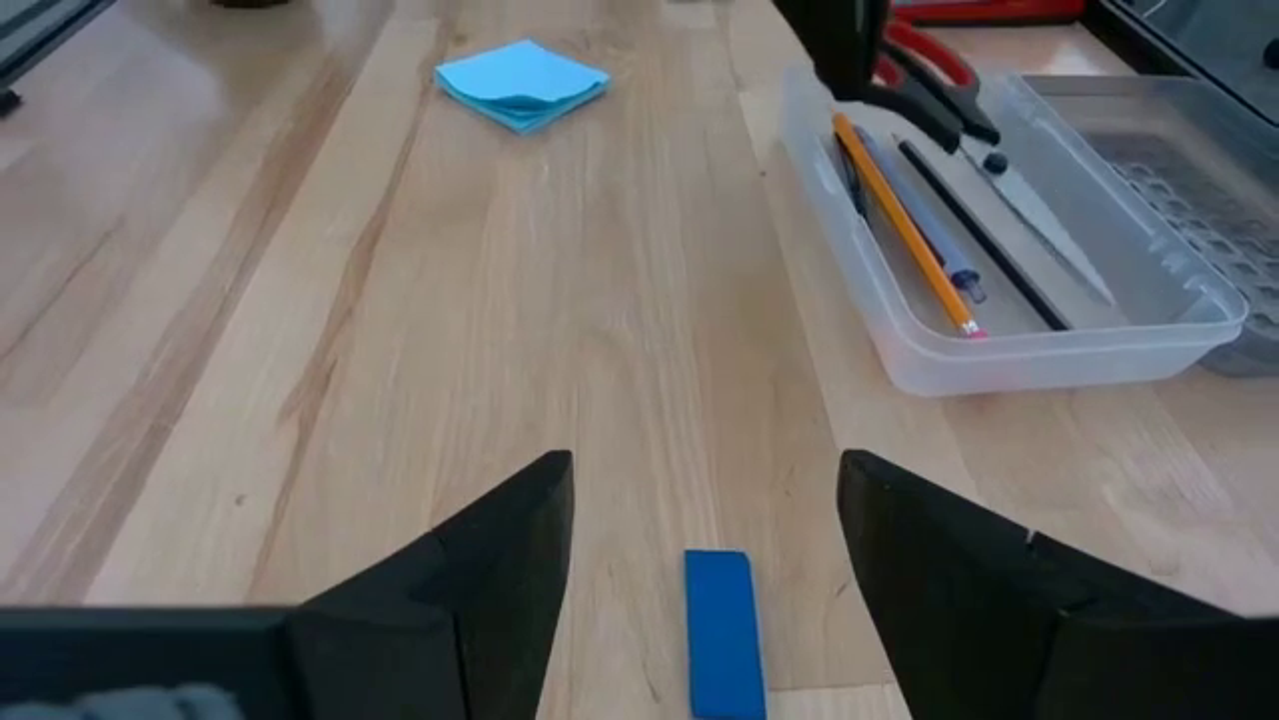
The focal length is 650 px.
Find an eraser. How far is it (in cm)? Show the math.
Position in the image: (722, 631)
Edge pixels: (688, 635), (758, 632)
Span in the image = sqrt((758 - 688)^2 + (635 - 632)^2) = 70 px
Real span: about 2.0 cm
Depth = focal length * real span / span in the image = 650 * 2.0 / 70 = 18.6 cm
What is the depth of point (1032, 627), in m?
0.061
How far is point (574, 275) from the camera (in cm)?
28.7
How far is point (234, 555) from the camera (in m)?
0.196
